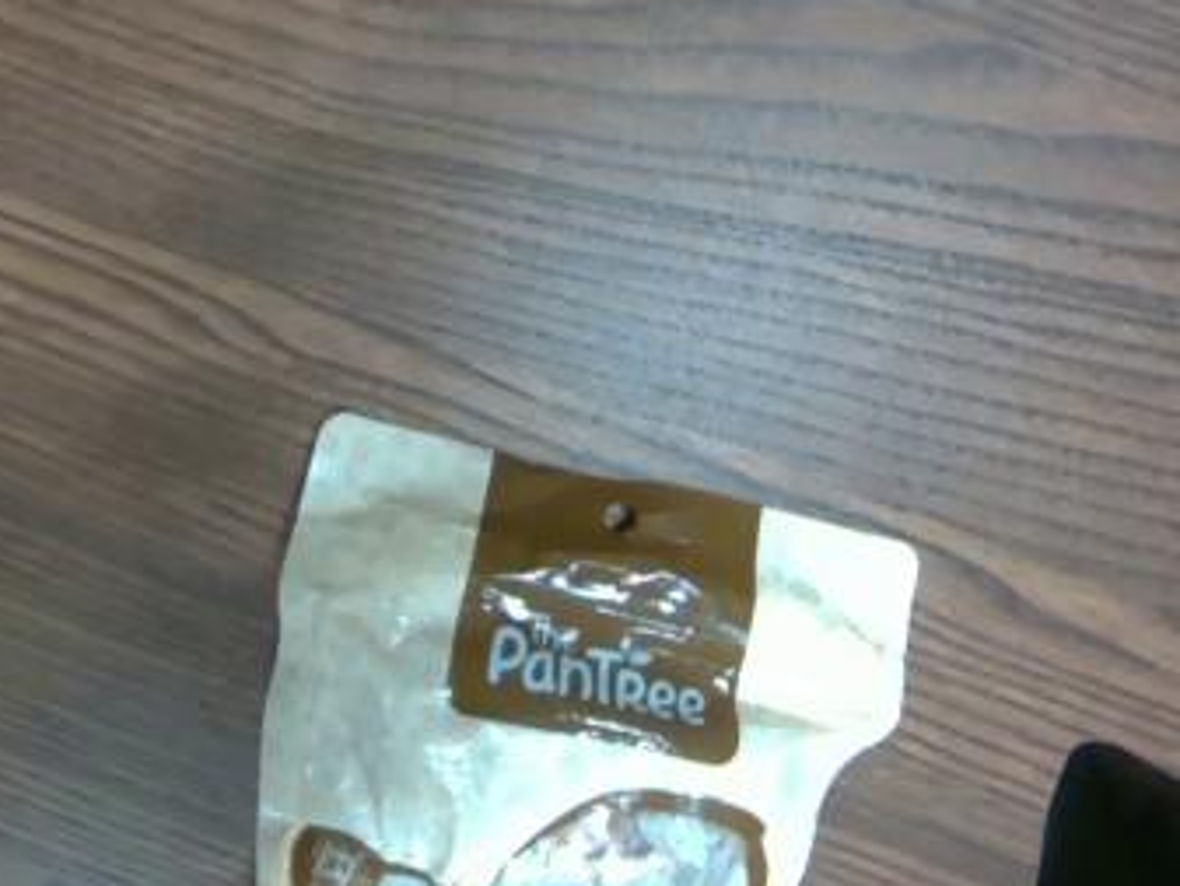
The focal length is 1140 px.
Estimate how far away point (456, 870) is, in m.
0.271
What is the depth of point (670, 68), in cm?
28.6
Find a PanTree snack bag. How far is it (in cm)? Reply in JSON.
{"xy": [590, 656], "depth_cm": 26.7}
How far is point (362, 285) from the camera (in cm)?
28.7
